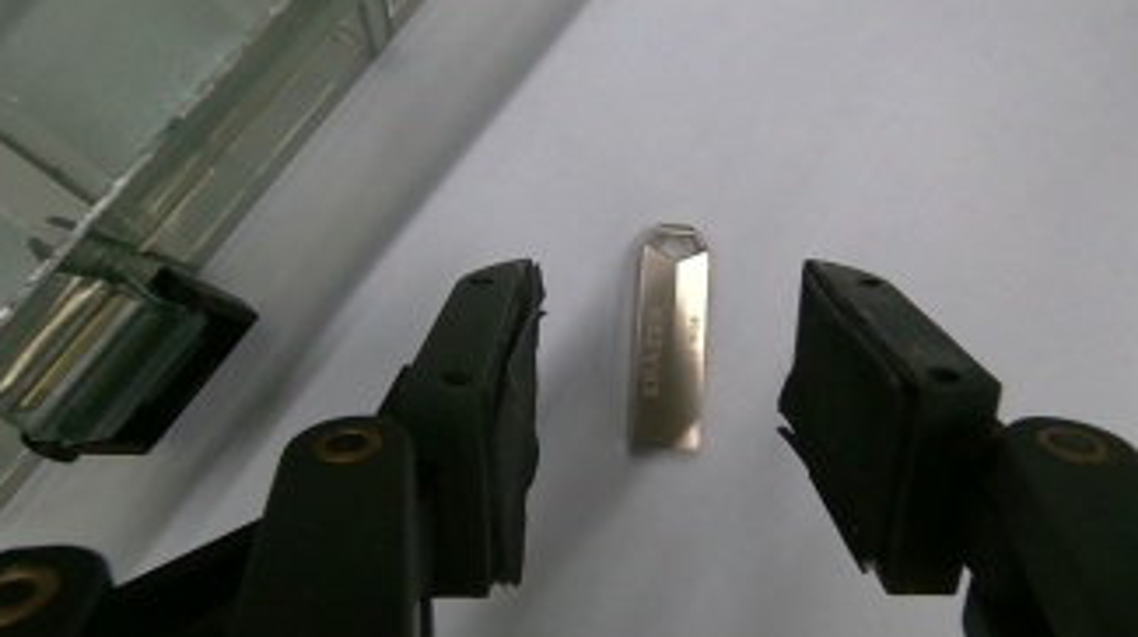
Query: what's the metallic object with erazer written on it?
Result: a usb stick
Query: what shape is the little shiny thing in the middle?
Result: long thin rectangle
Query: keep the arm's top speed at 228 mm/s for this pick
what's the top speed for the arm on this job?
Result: the arm's top speed is 228 mm/s.
Query: Okay, and how long is the small silver metal USB stick at <670, 337>? Reply in plain English.
Result: It's about 3.9 centimeters long.
Query: Find the true width of the small silver metal USB stick at <670, 337>. Reply in plain English.
Result: I'd estimate 1.2 centimeters.
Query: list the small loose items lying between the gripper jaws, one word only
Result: usb
